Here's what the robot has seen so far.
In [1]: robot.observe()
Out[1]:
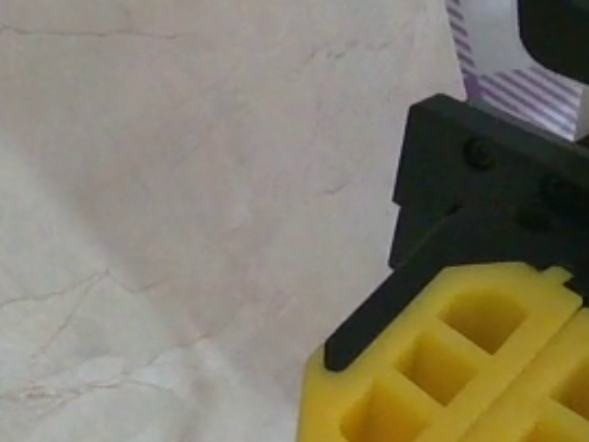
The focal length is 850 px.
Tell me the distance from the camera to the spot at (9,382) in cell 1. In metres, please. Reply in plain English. The depth is 0.245 metres.
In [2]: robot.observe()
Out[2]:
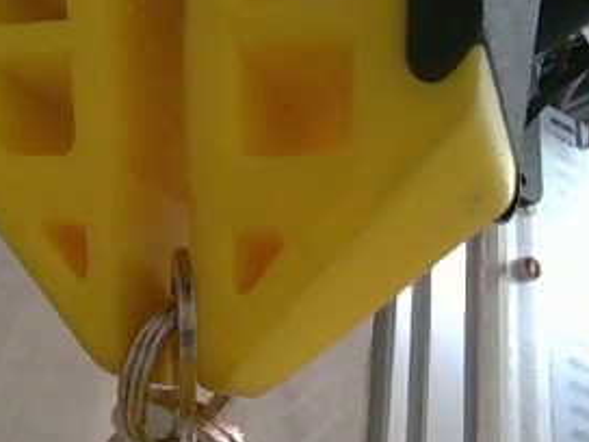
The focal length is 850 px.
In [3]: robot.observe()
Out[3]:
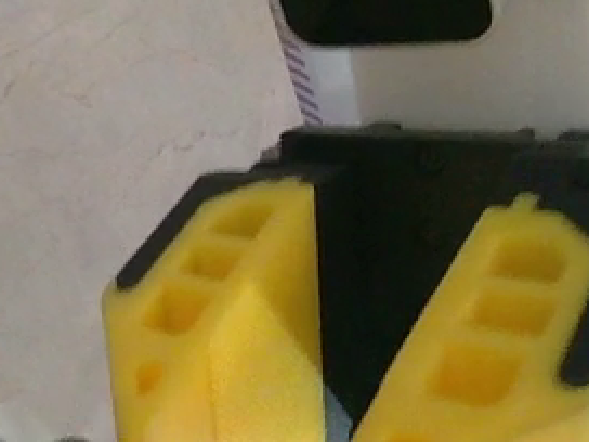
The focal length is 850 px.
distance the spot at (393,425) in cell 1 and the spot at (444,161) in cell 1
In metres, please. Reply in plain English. That's roughly 0.059 metres.
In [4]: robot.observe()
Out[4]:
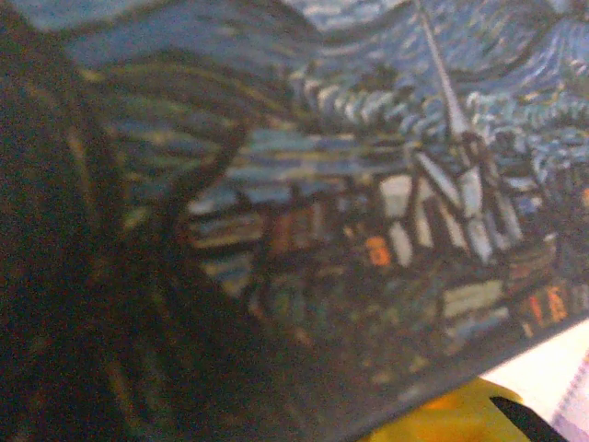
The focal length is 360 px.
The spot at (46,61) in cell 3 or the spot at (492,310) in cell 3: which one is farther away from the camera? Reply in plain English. The spot at (46,61) in cell 3 is more distant.
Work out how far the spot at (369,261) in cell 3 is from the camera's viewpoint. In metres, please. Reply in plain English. The spot at (369,261) in cell 3 sits about 0.177 metres away.
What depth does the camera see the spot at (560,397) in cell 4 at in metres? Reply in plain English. Looks like 0.458 metres.
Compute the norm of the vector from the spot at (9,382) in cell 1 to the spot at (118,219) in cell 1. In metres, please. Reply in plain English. The distance is about 0.071 metres.
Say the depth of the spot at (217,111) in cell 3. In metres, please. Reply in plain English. It's roughly 0.504 metres from the lens.
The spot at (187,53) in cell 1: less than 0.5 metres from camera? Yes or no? Yes.
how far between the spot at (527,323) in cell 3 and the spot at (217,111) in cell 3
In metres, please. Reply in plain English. Around 0.401 metres, point to point.
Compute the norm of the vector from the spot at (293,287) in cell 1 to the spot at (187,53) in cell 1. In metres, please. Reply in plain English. Roughly 0.121 metres in a straight line.
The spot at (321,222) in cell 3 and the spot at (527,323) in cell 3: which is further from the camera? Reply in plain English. The spot at (321,222) in cell 3 is more distant.
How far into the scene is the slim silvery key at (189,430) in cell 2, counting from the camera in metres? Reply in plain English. It's roughly 0.084 metres from the lens.
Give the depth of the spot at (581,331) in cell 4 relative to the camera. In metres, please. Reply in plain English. Roughly 0.416 metres.
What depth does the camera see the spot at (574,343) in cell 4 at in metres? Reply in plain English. The depth is 0.416 metres.
